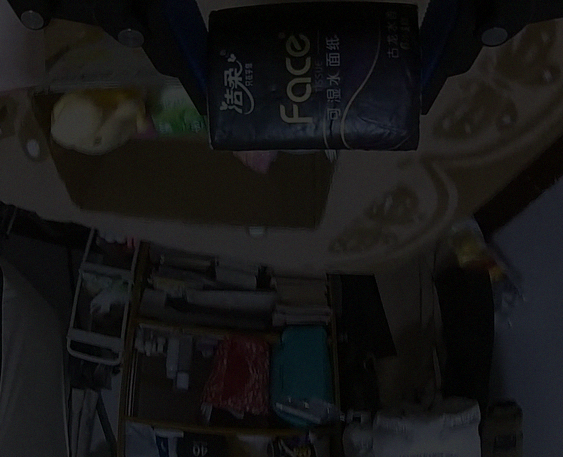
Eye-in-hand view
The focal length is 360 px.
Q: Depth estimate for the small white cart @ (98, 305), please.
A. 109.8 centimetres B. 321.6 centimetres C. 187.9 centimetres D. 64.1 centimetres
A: A. 109.8 centimetres
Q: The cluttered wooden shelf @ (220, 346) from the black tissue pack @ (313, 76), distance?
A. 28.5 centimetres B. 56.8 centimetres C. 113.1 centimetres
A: C. 113.1 centimetres
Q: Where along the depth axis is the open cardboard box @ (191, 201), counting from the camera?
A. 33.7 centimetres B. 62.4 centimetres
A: A. 33.7 centimetres
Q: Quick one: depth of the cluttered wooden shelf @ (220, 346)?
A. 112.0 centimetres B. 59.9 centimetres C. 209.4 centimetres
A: A. 112.0 centimetres
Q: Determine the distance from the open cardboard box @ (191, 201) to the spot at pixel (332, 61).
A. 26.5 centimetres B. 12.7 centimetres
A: A. 26.5 centimetres
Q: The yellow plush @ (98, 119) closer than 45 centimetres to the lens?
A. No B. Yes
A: B. Yes
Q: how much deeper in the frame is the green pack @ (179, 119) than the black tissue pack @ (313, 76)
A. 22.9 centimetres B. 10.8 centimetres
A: A. 22.9 centimetres
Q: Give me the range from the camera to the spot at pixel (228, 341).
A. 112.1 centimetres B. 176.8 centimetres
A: A. 112.1 centimetres
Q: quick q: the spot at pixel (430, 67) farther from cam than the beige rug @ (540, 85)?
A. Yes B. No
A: B. No
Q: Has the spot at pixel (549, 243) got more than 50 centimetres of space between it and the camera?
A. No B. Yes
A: B. Yes
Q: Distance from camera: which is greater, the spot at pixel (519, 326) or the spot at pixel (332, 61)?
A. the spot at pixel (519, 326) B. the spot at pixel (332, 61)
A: A. the spot at pixel (519, 326)
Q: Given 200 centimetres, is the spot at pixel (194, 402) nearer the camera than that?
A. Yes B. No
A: A. Yes
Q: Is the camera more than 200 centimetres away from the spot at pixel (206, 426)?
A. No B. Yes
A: A. No
